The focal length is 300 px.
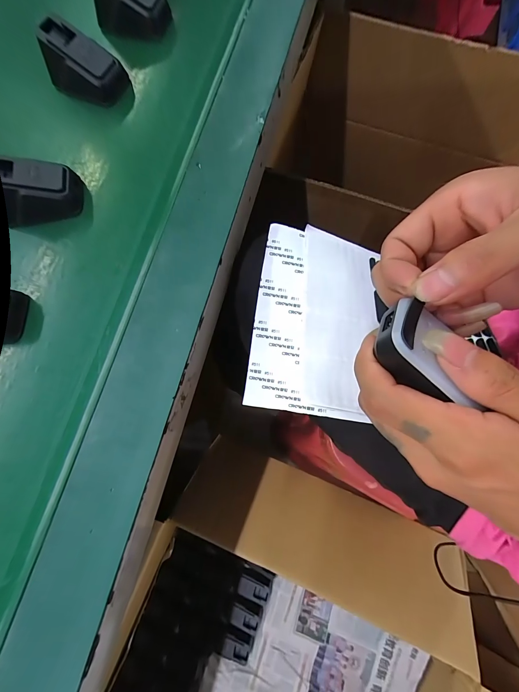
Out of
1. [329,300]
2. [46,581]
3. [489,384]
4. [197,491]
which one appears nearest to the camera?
[489,384]

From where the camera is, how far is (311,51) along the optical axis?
1.735 feet

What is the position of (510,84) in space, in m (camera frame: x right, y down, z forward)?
(0.436, -0.454, 0.518)

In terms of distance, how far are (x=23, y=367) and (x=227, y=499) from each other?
409 mm

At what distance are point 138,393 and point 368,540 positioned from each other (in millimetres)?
467

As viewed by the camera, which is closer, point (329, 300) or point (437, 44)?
point (329, 300)

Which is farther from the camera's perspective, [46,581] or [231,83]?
[231,83]

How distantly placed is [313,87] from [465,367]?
30.36 inches

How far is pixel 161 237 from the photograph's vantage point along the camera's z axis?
25.1cm

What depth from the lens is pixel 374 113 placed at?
2.118ft

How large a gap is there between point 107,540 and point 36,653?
0.223 feet

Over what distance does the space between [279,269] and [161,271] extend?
102 millimetres

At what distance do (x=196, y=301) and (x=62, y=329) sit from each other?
109 mm

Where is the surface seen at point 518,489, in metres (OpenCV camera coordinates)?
(0.107, 0.060, 0.124)

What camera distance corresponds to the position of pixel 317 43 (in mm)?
513

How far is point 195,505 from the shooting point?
1.666 ft

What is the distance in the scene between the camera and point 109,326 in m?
0.24

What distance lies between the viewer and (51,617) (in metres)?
0.18

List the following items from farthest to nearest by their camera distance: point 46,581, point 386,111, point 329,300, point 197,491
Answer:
point 386,111
point 197,491
point 329,300
point 46,581

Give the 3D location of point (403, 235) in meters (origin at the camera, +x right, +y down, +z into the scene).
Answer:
(0.081, -0.062, 0.167)

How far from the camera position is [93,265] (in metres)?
0.25

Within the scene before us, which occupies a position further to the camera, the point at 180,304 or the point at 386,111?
the point at 386,111

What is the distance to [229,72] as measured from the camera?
0.29 m
